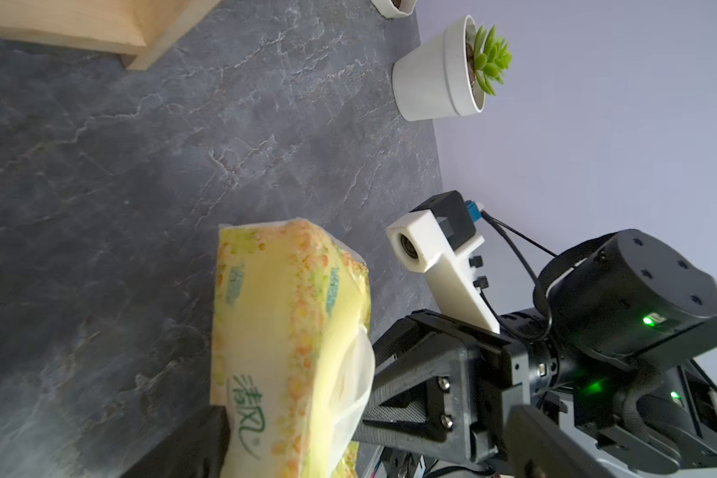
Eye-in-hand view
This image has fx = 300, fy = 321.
What vertical offset, in the gripper frame, lies between the pale yellow-green tissue pack @ [292, 349] and the gripper's approach axis? In mm, please. Just the number. Count up as positive.

+31

What vertical offset, in the gripper frame, lies between the small pot @ [432, 92] and the gripper's approach axis? In mm, please. Just the number. Positive means up.

+88

How far does the arm still need to advance before the fingertips are even with the small pot @ [432, 92]? In mm, please. Just the number.

301

how far is the pale yellow-green tissue pack @ [292, 349] off the gripper centerline, left or right? In mm, please. Just the number. Count left as positive.

+18

Operator question: is the small pot @ [432, 92] to the gripper's left in this view? Write 1 for yes and 0 for no.

0

